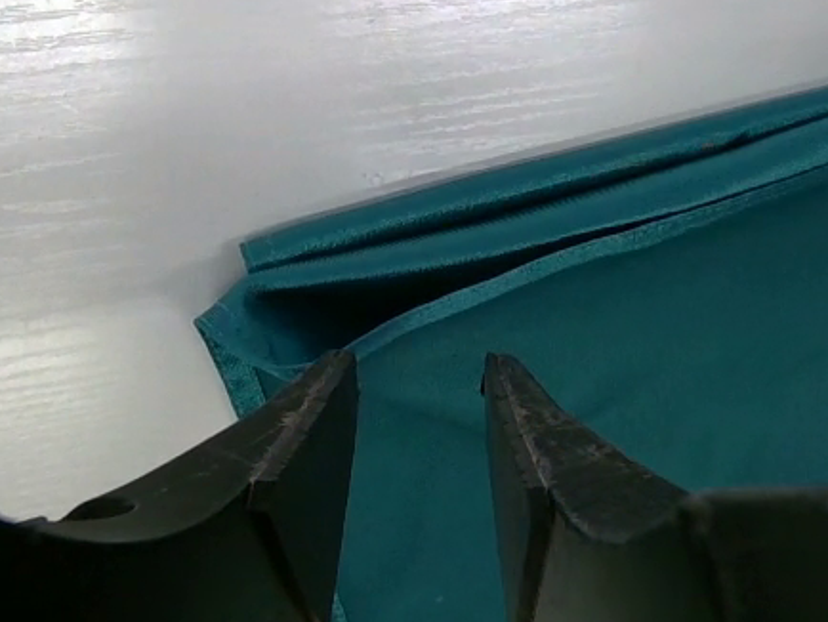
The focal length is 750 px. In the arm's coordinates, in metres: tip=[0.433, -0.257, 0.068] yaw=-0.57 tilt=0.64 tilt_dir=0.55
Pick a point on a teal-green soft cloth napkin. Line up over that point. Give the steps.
Teal-green soft cloth napkin: pixel (729, 287)
Spot straight below the gripper: (372, 297)
Gap right in the image: about 0.115 m
Gap up in the image: about -0.012 m
Image right, in the arm's axes = (cos(yaw), sin(yaw)) = (cos(-0.57), sin(-0.57)) = (0.842, -0.540)
Image up, in the arm's axes = (-sin(yaw), cos(yaw)) = (0.540, 0.842)
Move = gap right * image right + gap up * image up = 0.115 * (0.842, -0.540) + (-0.012) * (0.540, 0.842) = (0.090, -0.072) m
New position = tip + move = (0.433, -0.257) + (0.090, -0.072) = (0.523, -0.329) m
Length of the move = sqrt(0.090^2 + (-0.072)^2) = 0.115 m
Lined up to begin with (within 0.02 m)? 0.115 >= 0.02, so no
